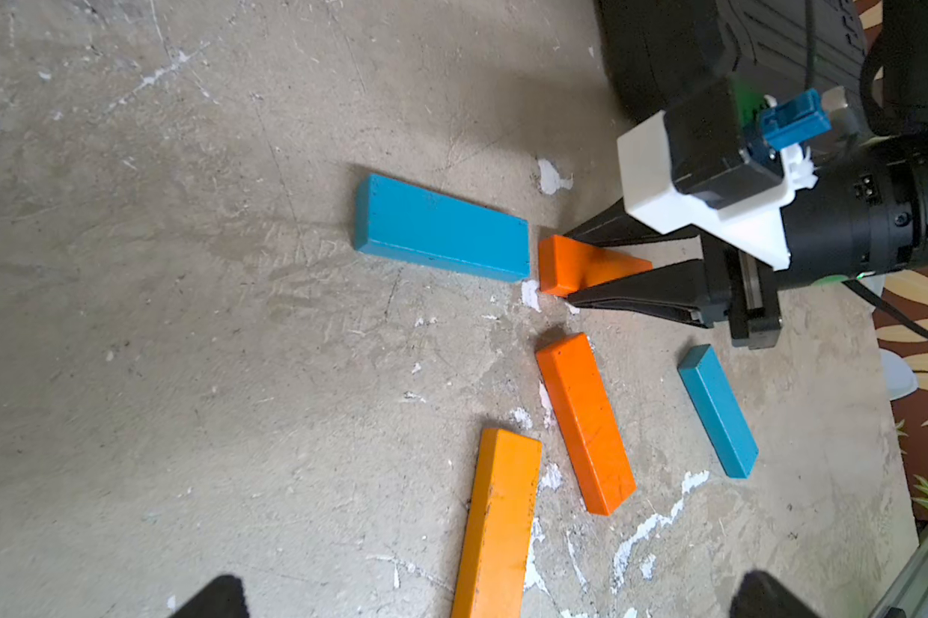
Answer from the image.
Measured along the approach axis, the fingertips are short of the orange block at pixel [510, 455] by 12.0 cm.
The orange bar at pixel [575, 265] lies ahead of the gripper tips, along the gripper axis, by 20.3 cm.
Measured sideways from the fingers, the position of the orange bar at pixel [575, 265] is 4.3 cm to the right.
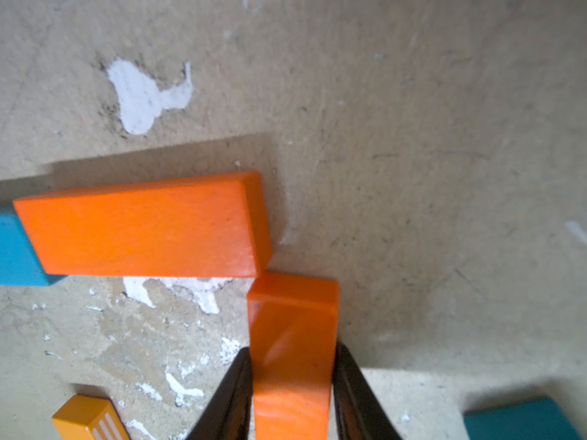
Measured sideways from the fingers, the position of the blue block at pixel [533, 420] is 7.9 cm to the right.
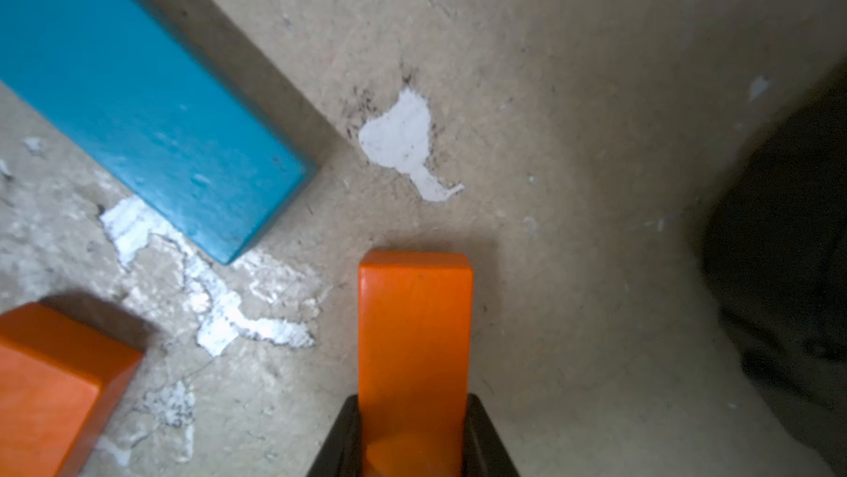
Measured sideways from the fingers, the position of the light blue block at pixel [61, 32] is 6.7 cm to the left.
